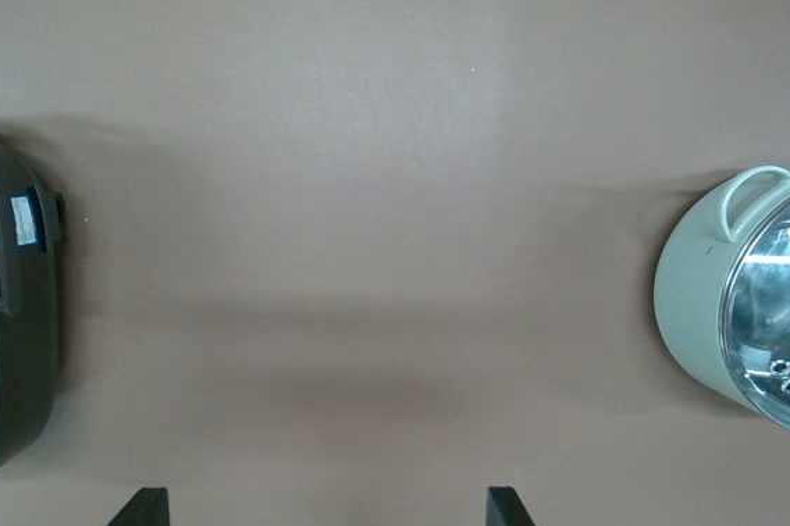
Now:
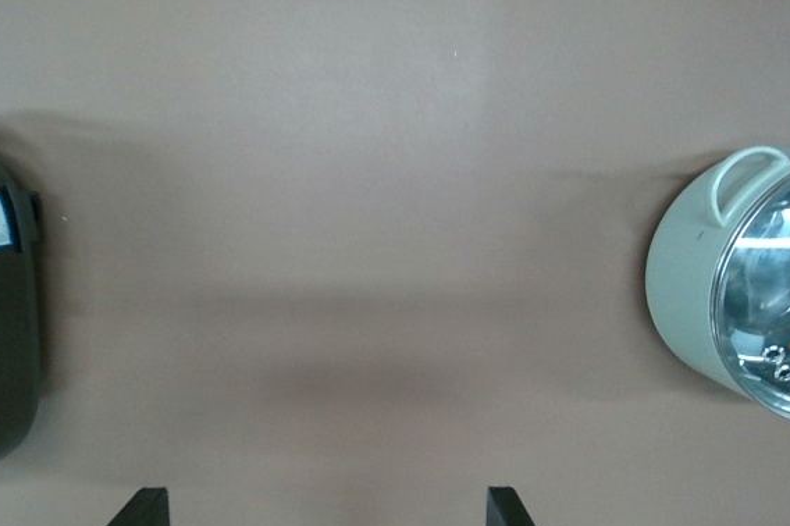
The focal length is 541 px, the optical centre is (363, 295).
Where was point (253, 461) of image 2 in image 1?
[263, 464]
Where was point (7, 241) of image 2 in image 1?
[33, 240]
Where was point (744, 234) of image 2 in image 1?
[753, 250]
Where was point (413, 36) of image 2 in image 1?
[432, 52]
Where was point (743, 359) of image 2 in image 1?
[750, 373]
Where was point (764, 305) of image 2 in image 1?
[769, 320]
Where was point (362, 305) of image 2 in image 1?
[375, 312]
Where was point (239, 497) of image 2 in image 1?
[248, 499]
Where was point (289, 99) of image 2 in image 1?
[310, 109]
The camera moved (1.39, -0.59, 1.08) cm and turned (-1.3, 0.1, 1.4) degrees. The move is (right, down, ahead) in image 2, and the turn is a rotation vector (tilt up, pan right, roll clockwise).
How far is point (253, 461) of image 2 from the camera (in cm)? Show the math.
In image 1: (263, 464)
Lens distortion: small
With the camera's turn undone = (263, 464) rotated by (1.3, -0.1, -1.4) degrees = (267, 453)
Disparity in x = 267 − 253 = 14 px
Pixels from centre = 267 − 363 = -96 px
Depth = (focal length × move right − pixels from centre × move ahead) ÷ disparity = (541 × 1.39 − (-96) × 1.08) ÷ 14 = (751.99 − (-103.68)) ÷ 14 = 855.67 ÷ 14 = 61.1 cm
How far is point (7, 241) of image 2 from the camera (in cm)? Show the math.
In image 1: (33, 240)
Lens distortion: small
With the camera's turn undone = (33, 240) rotated by (1.3, -0.1, -1.4) degrees = (30, 236)
Disparity in x = 30 − 7 = 23 px
Pixels from centre = 30 − 363 = -333 px
Depth = (focal length × move right − pixels from centre × move ahead) ÷ disparity = (541 × 1.39 − (-333) × 1.08) ÷ 23 = (751.99 − (-359.64)) ÷ 23 = 1111.63 ÷ 23 = 48.3 cm
